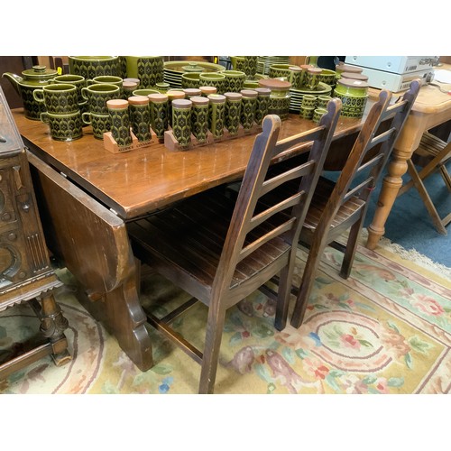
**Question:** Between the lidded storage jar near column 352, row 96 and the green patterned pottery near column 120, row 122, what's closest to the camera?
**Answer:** The green patterned pottery.

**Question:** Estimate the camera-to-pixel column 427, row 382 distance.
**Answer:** Approximately 1.78 m.

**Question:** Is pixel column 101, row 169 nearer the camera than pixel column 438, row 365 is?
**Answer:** Yes.

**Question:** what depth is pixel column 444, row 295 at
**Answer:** Approximately 2.15 m.

